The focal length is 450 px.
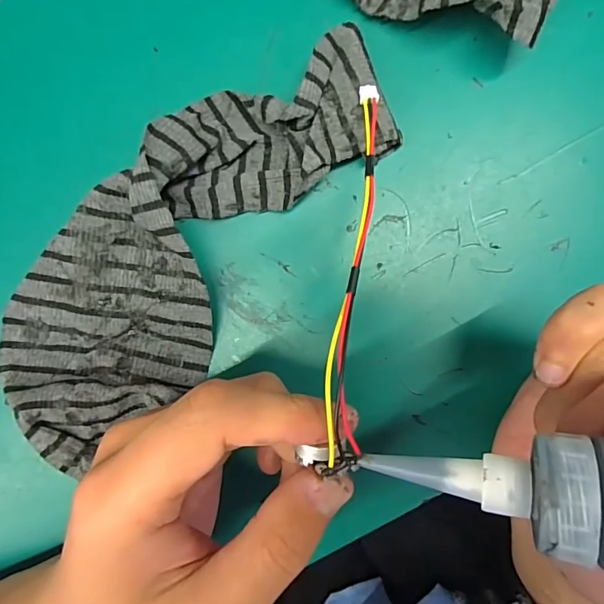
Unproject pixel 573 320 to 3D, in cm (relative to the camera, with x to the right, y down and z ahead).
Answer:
(8.2, 0.6, 13.5)

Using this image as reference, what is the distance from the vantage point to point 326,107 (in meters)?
0.192

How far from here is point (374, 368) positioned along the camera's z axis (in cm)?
20.7

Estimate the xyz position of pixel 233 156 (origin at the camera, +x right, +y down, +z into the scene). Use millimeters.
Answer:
(-31, -65, 198)

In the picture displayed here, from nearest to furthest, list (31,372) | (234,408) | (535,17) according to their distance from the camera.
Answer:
(234,408) → (535,17) → (31,372)

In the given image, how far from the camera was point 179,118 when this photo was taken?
188 millimetres

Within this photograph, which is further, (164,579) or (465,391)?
(465,391)

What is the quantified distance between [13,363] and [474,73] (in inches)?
9.83

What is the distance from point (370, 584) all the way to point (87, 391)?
0.972 feet

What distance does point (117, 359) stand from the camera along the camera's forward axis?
20.0cm

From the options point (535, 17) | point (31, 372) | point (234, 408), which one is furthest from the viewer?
point (31, 372)

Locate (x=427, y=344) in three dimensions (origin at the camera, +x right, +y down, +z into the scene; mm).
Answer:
(58, 20, 206)

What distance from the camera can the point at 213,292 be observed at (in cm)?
20.7

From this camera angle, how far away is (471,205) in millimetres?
205

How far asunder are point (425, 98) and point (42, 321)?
0.202m

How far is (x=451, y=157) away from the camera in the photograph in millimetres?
205

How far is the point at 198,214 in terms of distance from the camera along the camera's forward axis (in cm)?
20.0

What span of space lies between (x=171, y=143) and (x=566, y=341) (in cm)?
16.2

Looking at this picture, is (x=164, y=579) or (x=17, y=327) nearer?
(x=164, y=579)

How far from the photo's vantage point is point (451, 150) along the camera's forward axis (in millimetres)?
205

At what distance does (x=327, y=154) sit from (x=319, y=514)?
0.138 metres
